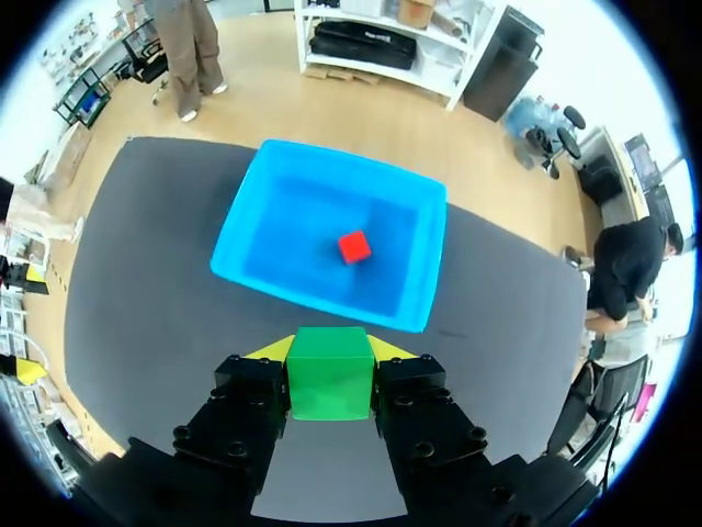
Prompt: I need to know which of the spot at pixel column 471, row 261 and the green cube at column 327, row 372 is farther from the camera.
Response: My answer is the spot at pixel column 471, row 261.

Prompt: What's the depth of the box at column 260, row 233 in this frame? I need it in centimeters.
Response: Maybe 29.3 cm.

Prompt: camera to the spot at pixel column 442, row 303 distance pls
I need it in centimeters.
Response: Close to 28.5 cm.

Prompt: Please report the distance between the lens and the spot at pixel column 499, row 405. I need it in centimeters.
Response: 25.0 cm or so.

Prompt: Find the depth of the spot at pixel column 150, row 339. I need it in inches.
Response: The camera is 9.9 in from the spot at pixel column 150, row 339.

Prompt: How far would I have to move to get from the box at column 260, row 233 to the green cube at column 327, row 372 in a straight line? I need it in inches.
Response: Around 9.5 in.

